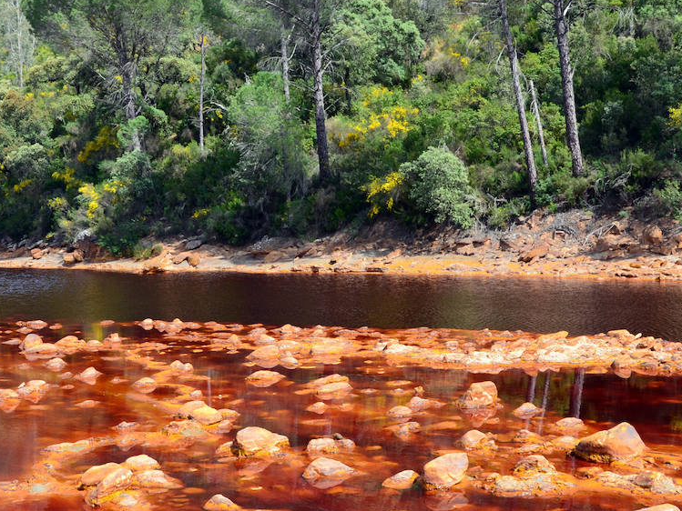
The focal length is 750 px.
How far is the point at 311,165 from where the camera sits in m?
41.9

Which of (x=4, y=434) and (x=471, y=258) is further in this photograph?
(x=471, y=258)

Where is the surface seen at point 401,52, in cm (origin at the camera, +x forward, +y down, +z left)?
(4489, -1186, -342)

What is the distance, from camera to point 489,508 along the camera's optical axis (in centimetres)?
837

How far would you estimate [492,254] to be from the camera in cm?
3433

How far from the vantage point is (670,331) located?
61.6 feet

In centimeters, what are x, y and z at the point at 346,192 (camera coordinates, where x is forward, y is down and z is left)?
(4048, -336, -23)

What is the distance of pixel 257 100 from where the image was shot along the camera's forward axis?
41383mm

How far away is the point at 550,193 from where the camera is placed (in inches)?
1392

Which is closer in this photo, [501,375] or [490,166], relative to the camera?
[501,375]

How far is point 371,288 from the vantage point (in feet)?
94.8

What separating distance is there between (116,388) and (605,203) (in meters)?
25.9

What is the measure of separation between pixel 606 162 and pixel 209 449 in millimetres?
28793

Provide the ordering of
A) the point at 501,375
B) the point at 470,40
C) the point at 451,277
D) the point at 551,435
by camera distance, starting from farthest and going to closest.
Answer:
the point at 470,40 → the point at 451,277 → the point at 501,375 → the point at 551,435

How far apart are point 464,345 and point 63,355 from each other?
9.62m

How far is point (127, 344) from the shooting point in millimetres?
19137

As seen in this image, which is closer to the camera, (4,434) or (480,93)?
(4,434)

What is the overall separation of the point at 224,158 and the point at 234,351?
29115 mm

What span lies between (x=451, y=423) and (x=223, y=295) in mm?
18314

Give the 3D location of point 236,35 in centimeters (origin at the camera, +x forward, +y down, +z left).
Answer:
(4347, -1270, 609)

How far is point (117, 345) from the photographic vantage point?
1879cm

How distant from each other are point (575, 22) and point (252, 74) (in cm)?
2010

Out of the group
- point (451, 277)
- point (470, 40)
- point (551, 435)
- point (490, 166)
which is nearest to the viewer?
point (551, 435)
